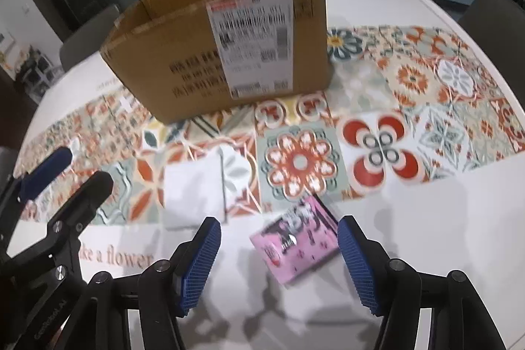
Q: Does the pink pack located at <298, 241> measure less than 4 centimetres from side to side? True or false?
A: false
